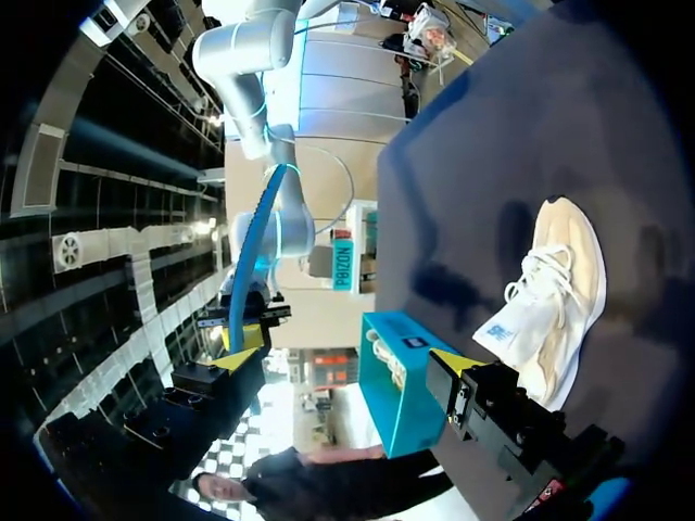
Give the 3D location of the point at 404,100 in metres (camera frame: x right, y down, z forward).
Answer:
(0.653, -1.840, 2.007)

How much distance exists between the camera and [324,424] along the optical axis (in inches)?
198.70

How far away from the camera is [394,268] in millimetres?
833

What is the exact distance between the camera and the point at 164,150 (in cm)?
317.9

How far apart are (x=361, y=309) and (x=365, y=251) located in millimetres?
925

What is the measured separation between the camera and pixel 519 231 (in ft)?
0.933

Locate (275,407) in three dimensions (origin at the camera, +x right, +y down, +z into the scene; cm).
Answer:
(-183.1, 368.6, 495.9)

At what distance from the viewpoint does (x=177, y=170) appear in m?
3.841

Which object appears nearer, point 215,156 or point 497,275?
point 497,275

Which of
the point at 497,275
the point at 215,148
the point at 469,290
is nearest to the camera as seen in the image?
the point at 497,275

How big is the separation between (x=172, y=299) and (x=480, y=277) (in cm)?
585.6

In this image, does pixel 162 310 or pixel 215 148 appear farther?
pixel 215 148

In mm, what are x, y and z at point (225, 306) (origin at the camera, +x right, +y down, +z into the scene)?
(-169, 57, 288)

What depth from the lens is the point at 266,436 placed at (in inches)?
184.71

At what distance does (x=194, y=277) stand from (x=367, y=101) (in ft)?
19.177

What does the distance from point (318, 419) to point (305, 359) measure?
2.463 meters

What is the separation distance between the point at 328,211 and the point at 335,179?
319 millimetres

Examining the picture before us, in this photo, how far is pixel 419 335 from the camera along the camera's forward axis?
54.7cm

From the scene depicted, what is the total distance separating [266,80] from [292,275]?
1.933m

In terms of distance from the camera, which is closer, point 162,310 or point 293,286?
point 293,286

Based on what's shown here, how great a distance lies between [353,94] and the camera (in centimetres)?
189.6

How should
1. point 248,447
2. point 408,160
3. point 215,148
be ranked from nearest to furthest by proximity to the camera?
1. point 408,160
2. point 248,447
3. point 215,148

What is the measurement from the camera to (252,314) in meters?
0.278
